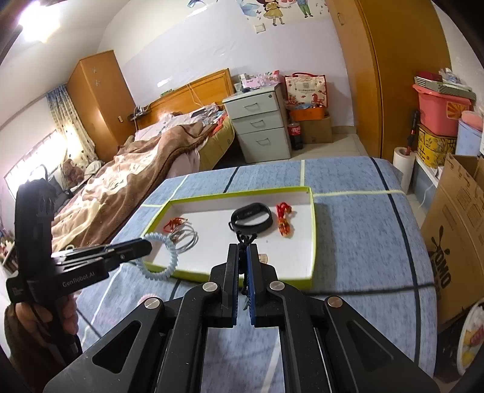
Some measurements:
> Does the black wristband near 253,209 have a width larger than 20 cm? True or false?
false
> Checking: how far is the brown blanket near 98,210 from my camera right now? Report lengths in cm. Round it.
66
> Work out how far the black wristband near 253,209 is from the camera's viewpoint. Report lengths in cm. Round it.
29
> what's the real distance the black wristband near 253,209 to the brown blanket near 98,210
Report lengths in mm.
751
